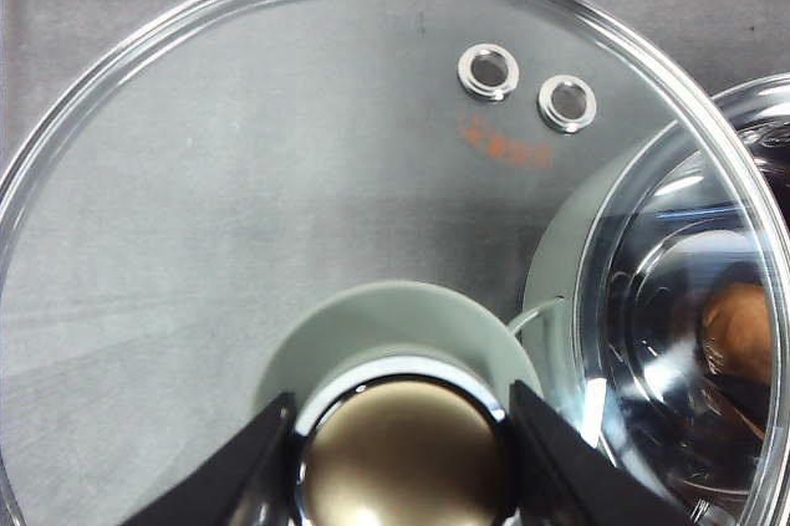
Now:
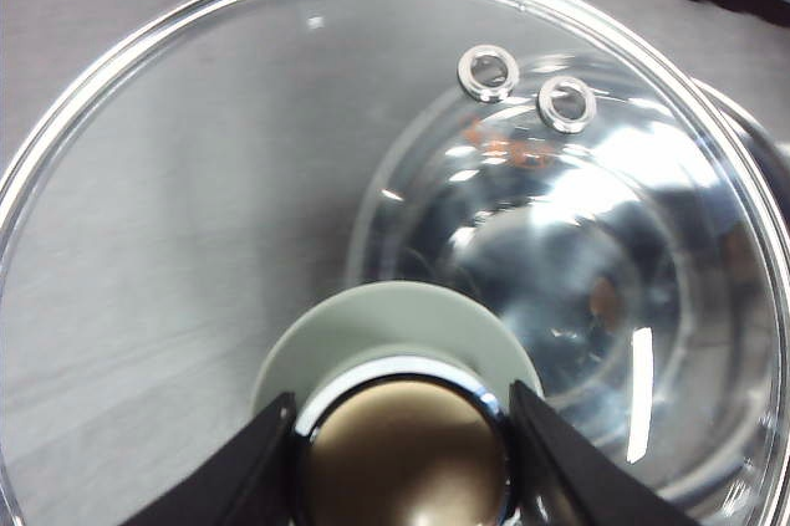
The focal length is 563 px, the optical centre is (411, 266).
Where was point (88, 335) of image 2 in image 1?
[282, 272]
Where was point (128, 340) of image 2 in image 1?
[315, 284]
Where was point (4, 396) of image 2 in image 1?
[200, 311]
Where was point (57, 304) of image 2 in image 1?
[260, 238]
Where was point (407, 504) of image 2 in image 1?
moved
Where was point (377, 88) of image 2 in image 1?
[596, 82]
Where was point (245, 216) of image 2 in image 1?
[441, 189]
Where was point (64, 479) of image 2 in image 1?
[237, 398]
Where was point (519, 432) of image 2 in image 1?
on the gripper
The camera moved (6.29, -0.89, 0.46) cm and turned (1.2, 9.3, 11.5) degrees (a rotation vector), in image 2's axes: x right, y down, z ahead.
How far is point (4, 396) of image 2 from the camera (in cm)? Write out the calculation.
In image 1: (200, 311)
Lens distortion: small
With the camera's turn undone = (200, 311) rotated by (-1.2, -9.3, -11.5) degrees = (104, 381)
Shift in x = 104 - 4 = 100 px
Pixels from centre = 104 - 411 = -307 px
Depth = (focal length * move right - pixels from centre * move ahead) / shift = (563 * 6.29 - (-307) * 0.46) / 100 = (3541.27 - (-141.22)) / 100 = 3682.49 / 100 = 36.8 cm
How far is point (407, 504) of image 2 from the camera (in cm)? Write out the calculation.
In image 1: it moved, so can't triangulate
Depth by eye: about 8.8 cm
